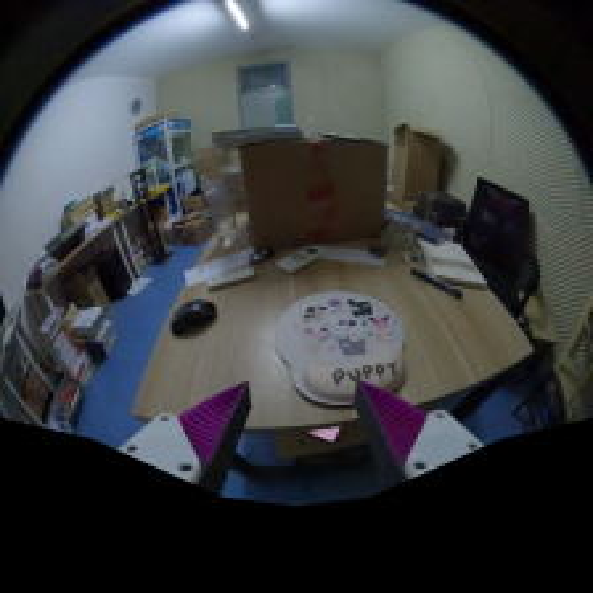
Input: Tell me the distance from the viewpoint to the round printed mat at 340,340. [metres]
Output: 0.378
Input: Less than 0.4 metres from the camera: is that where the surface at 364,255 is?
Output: nope
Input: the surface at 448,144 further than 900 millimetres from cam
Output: yep
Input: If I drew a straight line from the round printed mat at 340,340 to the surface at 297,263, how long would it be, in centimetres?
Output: 25.5
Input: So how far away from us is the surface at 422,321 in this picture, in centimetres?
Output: 39.9
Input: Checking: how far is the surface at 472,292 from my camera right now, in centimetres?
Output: 45.7
